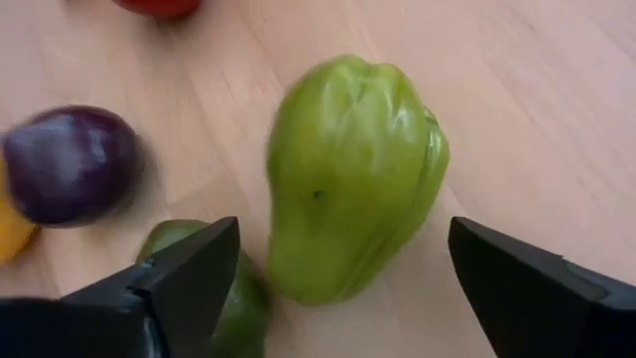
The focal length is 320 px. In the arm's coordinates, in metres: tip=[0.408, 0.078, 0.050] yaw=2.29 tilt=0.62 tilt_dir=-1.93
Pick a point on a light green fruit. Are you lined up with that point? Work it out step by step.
Light green fruit: at (354, 179)
Going straight down, the gripper lands at: (355, 233)
Gap right in the picture ≈ 0.002 m
Gap up in the picture ≈ 0.019 m
Picture right, in the arm's axes = (cos(yaw), sin(yaw)) = (cos(2.29), sin(2.29)) = (-0.659, 0.752)
Picture up, in the arm's axes = (-sin(yaw), cos(yaw)) = (-0.752, -0.659)
Move = gap right × picture right + gap up × picture up = 0.002 × (-0.659, 0.752) + 0.019 × (-0.752, -0.659) = (-0.016, -0.011) m
Goal = tip + move = (0.408, 0.078) + (-0.016, -0.011) = (0.392, 0.067) m
Distance to move = √((-0.016)² + (-0.011)²) = 0.019 m
Lined up (within 0.02 m)? 0.019 < 0.02, so yes
